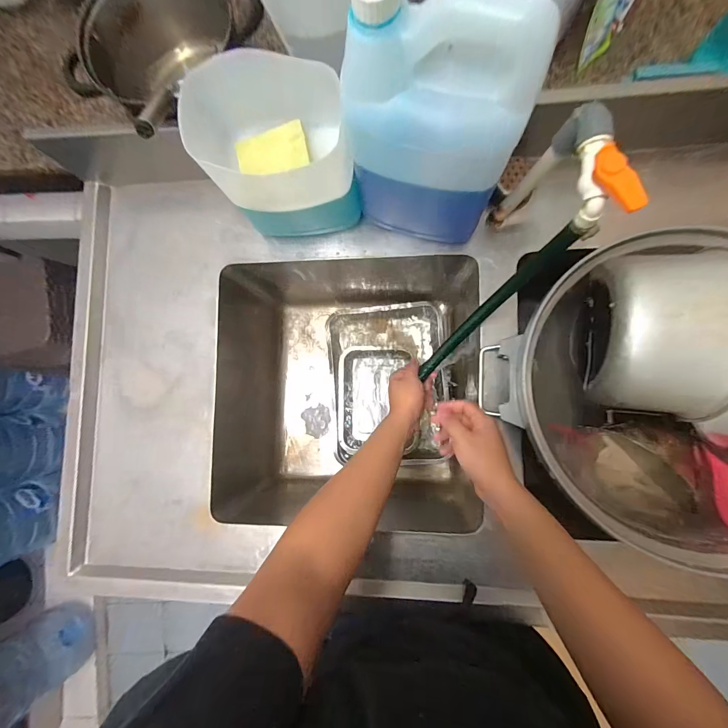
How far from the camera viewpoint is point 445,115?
0.333 metres

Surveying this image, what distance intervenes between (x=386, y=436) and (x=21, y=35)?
1.004 metres

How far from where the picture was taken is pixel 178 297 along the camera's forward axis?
0.620 meters

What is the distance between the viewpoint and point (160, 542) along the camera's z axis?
0.584 m

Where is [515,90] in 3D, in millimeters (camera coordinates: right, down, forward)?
(134, -243, 297)

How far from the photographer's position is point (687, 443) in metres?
0.471

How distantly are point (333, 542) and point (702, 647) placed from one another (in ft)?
5.818

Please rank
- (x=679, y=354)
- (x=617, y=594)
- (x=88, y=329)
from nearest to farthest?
(x=617, y=594), (x=679, y=354), (x=88, y=329)

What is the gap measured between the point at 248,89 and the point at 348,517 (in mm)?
527

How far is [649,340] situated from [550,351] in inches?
7.68

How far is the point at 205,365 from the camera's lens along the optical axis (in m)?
0.594

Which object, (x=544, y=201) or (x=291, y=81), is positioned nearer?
(x=291, y=81)

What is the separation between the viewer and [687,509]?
0.473 meters

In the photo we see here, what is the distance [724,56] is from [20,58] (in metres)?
1.182

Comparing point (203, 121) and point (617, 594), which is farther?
point (203, 121)

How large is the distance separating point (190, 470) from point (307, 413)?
1.077 ft

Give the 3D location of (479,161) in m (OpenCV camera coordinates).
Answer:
(0.129, -0.227, 0.374)

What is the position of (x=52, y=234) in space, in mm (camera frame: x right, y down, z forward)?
(-873, -365, 939)

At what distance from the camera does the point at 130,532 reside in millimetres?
588

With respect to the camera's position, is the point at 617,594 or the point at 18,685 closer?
the point at 617,594

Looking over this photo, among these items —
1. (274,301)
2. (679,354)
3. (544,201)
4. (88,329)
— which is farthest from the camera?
(274,301)

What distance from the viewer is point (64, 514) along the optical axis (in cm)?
58.3

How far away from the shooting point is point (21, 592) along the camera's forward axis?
1.384 metres
